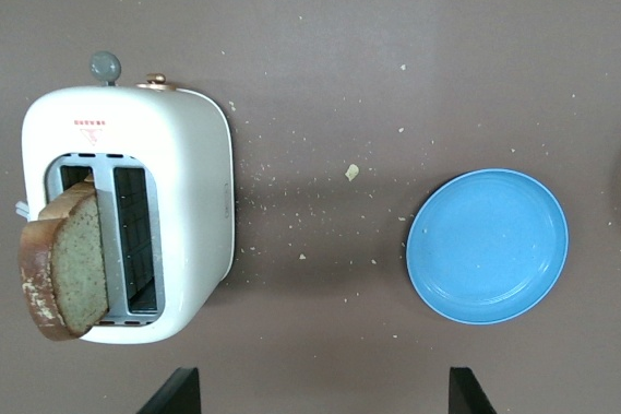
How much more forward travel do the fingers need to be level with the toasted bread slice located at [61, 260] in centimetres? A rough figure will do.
About 13 centimeters.
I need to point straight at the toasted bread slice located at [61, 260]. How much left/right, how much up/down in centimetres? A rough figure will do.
Left 20 centimeters, up 2 centimeters.
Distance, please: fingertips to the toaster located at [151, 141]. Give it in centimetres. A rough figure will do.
About 25 centimeters.
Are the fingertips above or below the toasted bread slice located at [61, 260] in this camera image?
Below.
